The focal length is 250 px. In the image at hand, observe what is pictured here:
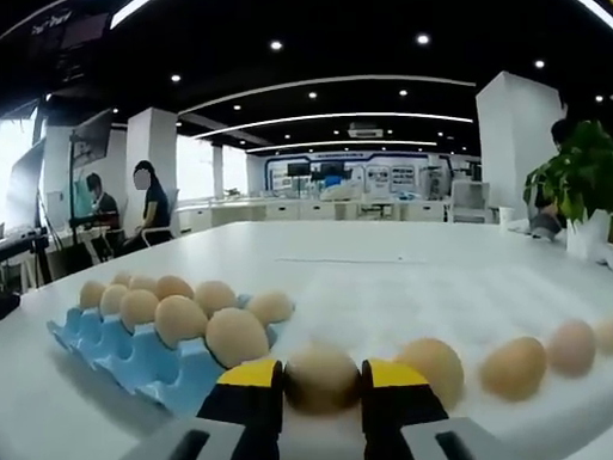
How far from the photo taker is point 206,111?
4858mm

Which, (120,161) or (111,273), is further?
(120,161)

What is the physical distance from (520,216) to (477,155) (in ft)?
11.790

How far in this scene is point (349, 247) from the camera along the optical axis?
1.874 ft

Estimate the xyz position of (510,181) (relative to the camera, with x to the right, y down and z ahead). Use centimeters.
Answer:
(260.3, -68.5, 242.3)

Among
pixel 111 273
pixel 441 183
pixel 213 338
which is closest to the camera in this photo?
pixel 213 338

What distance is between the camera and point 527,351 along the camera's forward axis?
0.080 meters

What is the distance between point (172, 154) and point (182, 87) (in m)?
1.367

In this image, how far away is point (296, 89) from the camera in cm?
421.9

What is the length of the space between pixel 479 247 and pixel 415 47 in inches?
133.26

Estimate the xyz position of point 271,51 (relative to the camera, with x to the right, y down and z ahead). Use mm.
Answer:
(-519, -2491, 2865)

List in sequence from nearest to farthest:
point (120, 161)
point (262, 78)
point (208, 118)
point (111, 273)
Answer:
1. point (111, 273)
2. point (262, 78)
3. point (120, 161)
4. point (208, 118)

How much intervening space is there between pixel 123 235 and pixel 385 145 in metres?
5.541

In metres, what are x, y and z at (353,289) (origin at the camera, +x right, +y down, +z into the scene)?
(0.047, 0.060, 0.245)

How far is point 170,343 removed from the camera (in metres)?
0.144

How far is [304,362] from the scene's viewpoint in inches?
4.01

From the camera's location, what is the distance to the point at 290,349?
0.150 meters

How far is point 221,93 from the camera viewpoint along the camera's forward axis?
155.94 inches

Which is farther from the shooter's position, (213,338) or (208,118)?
(208,118)

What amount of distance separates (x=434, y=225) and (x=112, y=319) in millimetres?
954

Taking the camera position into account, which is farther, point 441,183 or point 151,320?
point 441,183

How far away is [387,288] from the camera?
24.4cm

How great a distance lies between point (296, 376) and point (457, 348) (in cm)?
10.7
